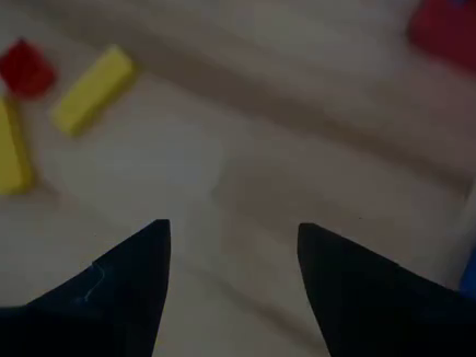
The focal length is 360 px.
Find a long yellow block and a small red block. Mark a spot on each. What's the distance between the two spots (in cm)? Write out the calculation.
Long yellow block: pixel (105, 81), depth ≈ 26.4 cm
Small red block: pixel (22, 66), depth ≈ 26.7 cm
Difference across the image ≈ 6.6 cm
Depth difference = 26.7 - 26.4 = 0.3 cm
Straight-line distance = sqrt(difference across the image^2 + depth difference^2) = sqrt(6.6^2 + 0.3^2) = 6.6 cm
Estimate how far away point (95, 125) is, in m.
0.278
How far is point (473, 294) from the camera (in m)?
0.210
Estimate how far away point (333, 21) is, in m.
0.251
